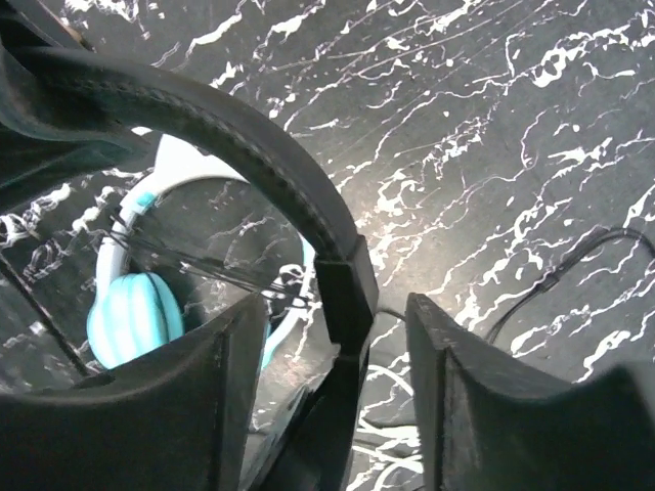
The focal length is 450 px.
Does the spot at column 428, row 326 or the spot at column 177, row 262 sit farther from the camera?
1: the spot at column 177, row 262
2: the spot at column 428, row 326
1
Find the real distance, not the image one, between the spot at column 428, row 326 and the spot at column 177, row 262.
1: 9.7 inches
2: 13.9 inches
2
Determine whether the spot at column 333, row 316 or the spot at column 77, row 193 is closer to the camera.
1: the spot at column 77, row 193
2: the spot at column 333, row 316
2
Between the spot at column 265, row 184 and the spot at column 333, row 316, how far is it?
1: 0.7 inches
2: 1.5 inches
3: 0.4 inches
2
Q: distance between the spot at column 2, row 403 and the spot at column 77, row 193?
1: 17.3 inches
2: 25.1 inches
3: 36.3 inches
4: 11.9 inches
1
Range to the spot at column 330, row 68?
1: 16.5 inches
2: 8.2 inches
1
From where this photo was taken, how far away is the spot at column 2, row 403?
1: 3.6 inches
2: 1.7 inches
2
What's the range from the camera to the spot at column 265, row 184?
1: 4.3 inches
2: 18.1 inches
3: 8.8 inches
1
